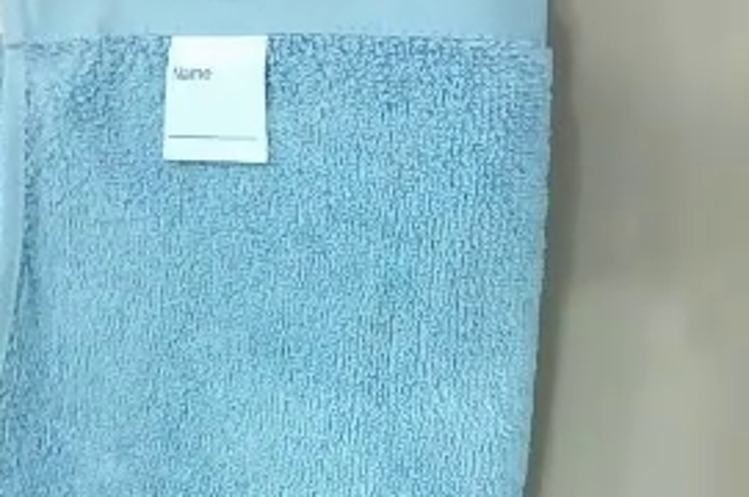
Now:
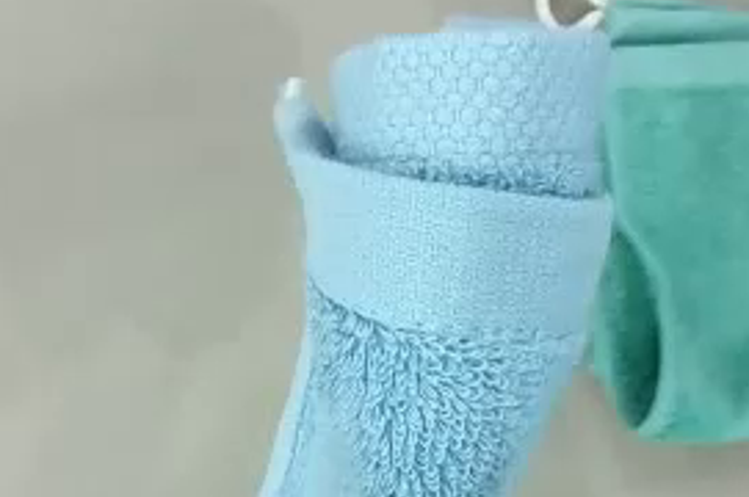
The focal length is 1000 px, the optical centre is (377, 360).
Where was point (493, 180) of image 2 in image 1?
moved
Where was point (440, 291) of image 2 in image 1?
moved
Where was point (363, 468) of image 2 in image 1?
moved
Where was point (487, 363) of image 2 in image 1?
moved
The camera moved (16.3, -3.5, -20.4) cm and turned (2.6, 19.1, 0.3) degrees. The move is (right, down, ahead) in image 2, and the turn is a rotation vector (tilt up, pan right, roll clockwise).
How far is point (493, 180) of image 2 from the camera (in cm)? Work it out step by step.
Same point in image 1: it moved, so can't triangulate
Depth: about 11.8 cm
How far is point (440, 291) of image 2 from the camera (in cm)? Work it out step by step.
Same point in image 1: it moved, so can't triangulate
Depth: about 12.0 cm
